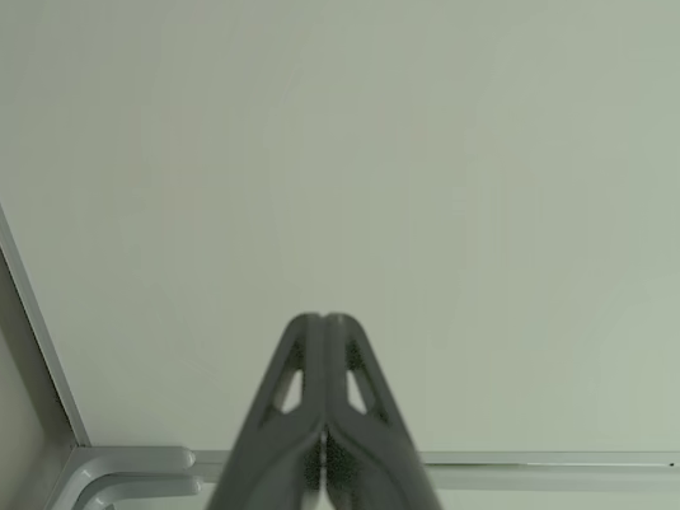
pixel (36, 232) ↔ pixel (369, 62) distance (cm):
42.9
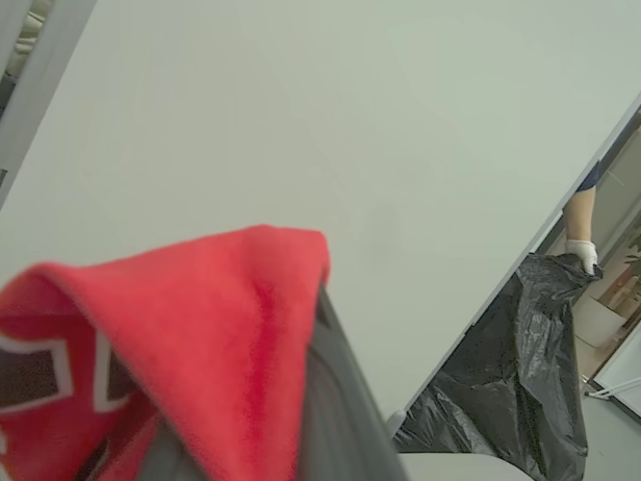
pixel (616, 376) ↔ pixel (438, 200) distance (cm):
368.5
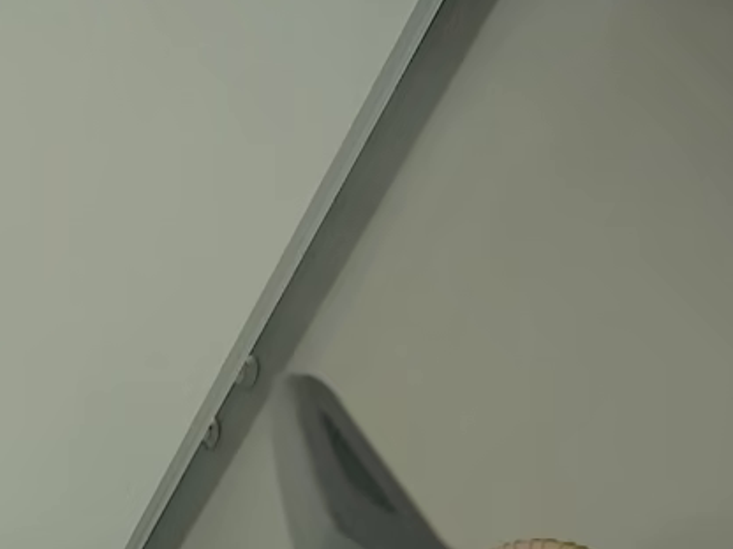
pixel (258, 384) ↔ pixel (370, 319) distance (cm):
18.0
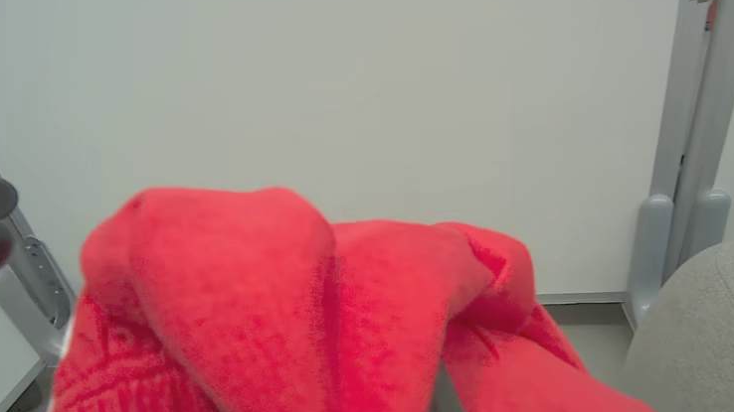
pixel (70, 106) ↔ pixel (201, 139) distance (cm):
19.3
